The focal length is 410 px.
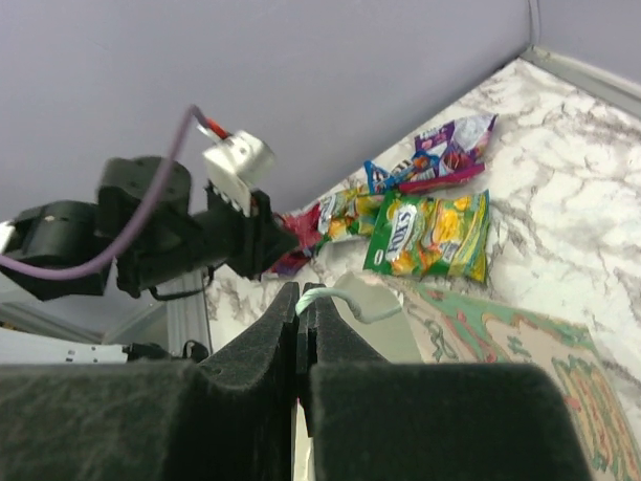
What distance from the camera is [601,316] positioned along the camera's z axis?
1.386 ft

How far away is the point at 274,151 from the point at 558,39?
0.498 meters

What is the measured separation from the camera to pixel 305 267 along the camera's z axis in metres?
0.687

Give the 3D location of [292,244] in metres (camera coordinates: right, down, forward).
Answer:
(-0.035, 0.005, 0.517)

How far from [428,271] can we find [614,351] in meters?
0.213

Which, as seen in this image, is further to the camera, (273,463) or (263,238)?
(263,238)

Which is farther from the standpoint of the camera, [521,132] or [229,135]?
[521,132]

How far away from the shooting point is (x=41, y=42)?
0.515 metres

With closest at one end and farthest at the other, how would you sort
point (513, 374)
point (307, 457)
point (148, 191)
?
point (513, 374)
point (307, 457)
point (148, 191)

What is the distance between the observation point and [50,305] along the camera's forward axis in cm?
80.0

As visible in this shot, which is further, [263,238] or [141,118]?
[141,118]

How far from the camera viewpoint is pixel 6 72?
52.6 cm

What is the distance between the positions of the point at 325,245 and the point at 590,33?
500 mm

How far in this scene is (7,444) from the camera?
30 millimetres

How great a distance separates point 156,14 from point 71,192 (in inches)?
12.41

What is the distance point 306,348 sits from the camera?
0.088 m

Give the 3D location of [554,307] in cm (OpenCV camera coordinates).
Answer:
(25.9, 7.4, 45.1)

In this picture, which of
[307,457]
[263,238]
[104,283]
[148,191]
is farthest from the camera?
[263,238]

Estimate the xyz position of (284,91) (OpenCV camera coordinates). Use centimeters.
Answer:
(-5.7, -23.6, 65.2)

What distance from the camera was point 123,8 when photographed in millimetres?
519

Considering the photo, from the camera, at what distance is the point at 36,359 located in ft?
1.565

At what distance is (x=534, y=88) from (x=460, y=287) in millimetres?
359

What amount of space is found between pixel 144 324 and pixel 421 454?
898 mm
